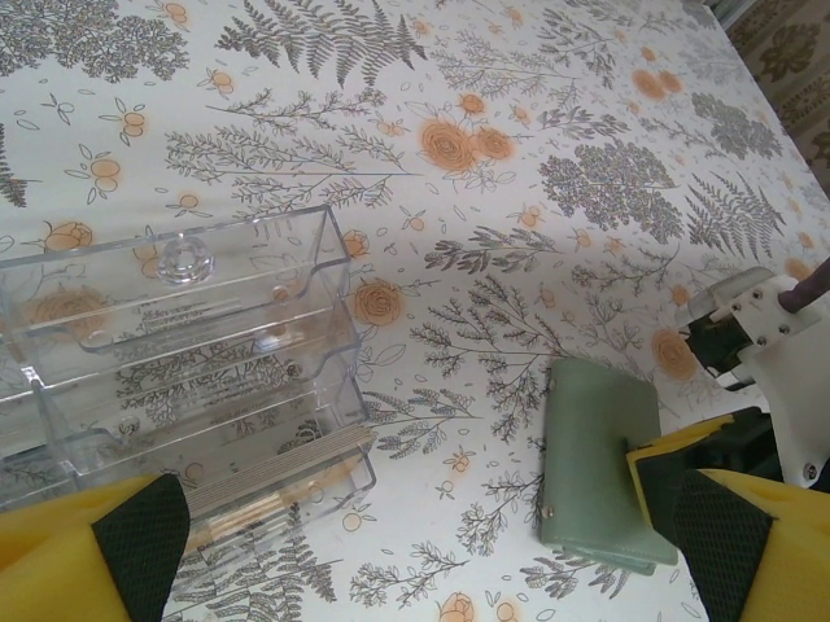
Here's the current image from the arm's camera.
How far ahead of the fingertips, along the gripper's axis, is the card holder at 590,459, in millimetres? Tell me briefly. It's 148 mm.
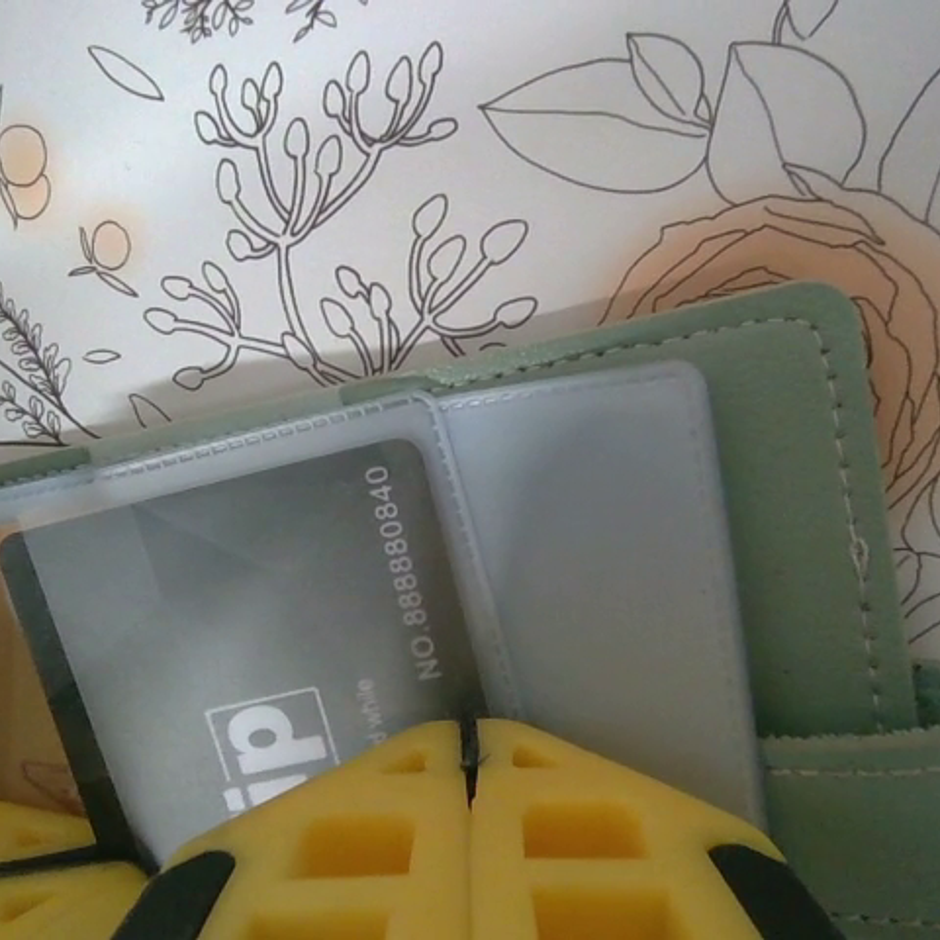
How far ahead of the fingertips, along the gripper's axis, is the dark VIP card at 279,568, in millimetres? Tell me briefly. It's 12 mm.
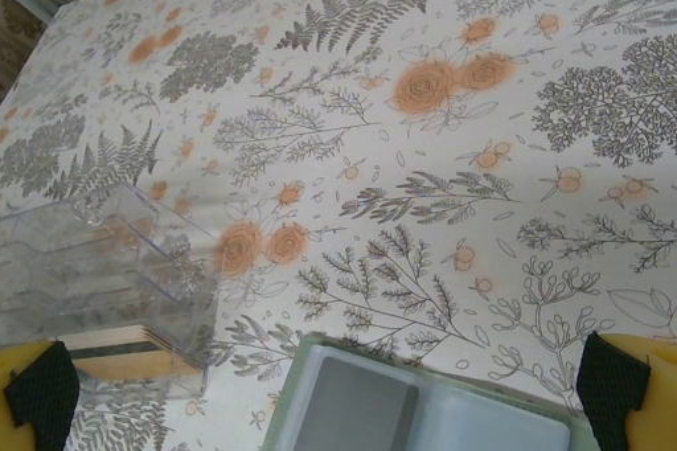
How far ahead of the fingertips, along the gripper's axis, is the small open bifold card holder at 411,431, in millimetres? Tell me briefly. It's 95 mm.
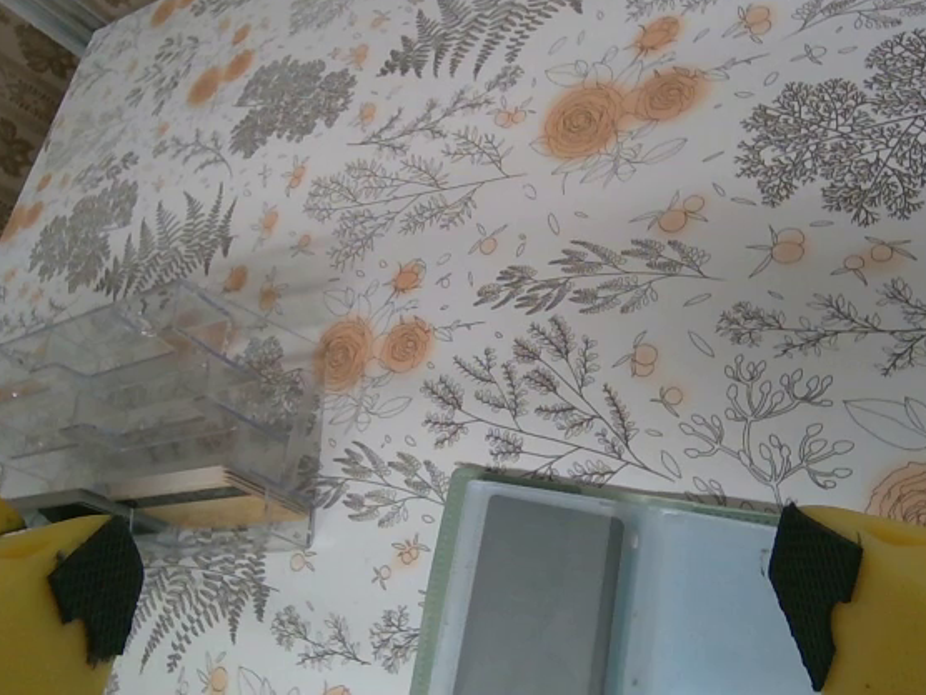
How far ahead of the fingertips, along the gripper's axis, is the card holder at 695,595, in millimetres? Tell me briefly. It's 80 mm.
